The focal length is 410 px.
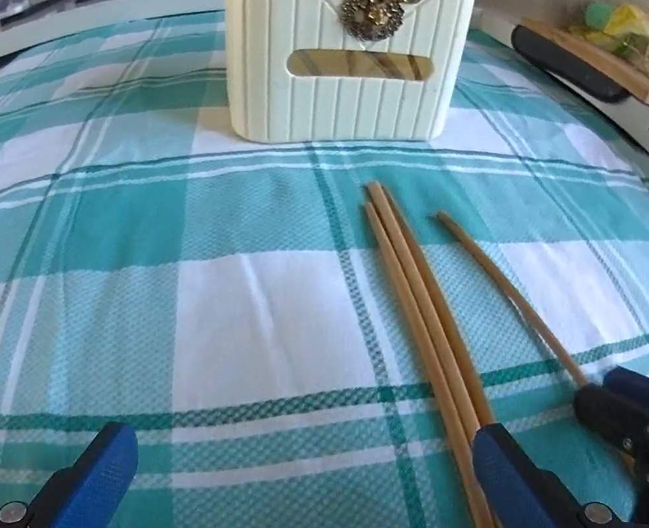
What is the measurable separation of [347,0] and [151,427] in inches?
9.37

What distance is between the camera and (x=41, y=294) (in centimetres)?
16.0

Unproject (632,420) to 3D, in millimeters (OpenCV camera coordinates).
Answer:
(120, 55, 113)

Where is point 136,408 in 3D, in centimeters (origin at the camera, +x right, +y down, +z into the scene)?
(-6.8, 5.1, 13.0)

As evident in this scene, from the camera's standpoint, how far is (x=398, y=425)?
0.446ft

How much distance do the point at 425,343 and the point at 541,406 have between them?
0.06 m

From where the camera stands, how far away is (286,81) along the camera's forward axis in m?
0.24

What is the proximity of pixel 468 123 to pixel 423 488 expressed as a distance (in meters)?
0.30

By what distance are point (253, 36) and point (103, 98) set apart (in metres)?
0.20

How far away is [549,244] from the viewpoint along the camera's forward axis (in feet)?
0.73

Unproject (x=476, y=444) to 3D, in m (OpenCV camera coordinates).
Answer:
(0.045, 0.051, 0.103)

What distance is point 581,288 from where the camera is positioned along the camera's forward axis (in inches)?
7.86

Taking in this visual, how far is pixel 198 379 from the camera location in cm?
14.1

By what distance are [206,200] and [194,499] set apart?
15.7cm

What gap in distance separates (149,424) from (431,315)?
12.1 cm

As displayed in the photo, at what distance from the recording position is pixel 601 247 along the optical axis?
0.755 feet

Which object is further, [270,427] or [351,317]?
[351,317]

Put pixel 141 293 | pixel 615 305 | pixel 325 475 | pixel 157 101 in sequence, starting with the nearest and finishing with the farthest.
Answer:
pixel 325 475 < pixel 141 293 < pixel 615 305 < pixel 157 101

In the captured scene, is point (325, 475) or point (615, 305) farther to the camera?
point (615, 305)

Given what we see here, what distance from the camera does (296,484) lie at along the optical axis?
11.7 centimetres

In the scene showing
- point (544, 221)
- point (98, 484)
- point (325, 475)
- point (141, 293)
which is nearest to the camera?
point (98, 484)

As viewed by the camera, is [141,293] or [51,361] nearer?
[51,361]

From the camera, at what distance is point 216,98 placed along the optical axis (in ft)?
1.04
